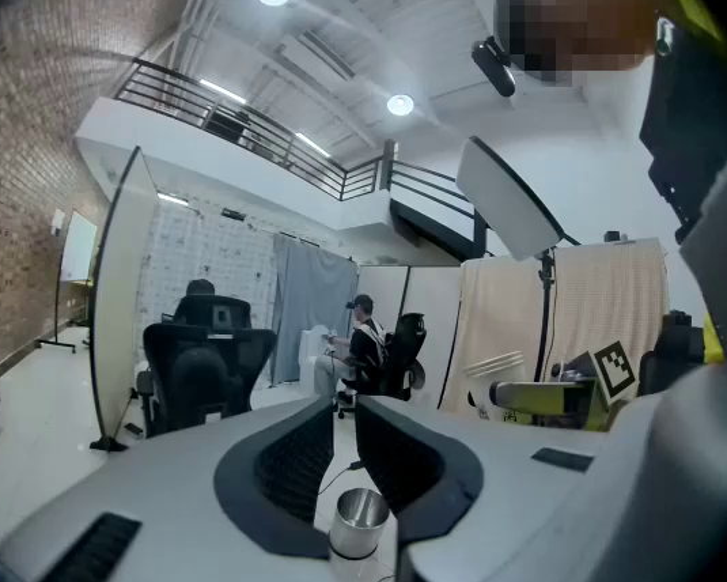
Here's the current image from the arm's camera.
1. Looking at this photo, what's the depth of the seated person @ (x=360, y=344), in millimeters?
1767 mm
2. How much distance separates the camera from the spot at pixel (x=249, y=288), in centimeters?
196.4 cm
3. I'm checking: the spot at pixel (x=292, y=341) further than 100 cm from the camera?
Yes
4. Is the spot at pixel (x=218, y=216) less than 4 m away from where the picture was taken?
Yes
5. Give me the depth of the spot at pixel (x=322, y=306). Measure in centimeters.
269.8 cm
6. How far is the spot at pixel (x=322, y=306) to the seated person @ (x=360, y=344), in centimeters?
109.8 cm
